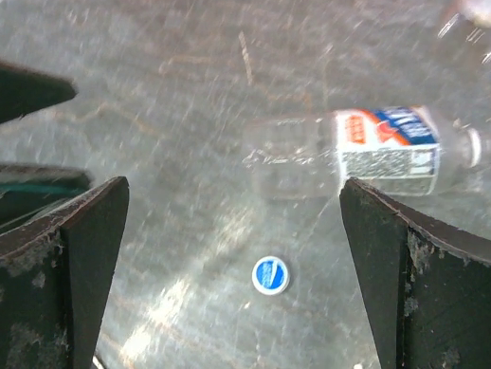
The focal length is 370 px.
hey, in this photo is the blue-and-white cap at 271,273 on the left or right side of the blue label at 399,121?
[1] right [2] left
[2] left
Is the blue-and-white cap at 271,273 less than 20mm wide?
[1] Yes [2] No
[2] No
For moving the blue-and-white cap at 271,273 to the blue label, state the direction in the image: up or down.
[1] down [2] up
[2] up
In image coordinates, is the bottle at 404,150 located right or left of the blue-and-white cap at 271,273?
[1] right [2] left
[1] right
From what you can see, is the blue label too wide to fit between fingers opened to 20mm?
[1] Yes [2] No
[1] Yes
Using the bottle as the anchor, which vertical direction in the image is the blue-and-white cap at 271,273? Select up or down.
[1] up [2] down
[2] down
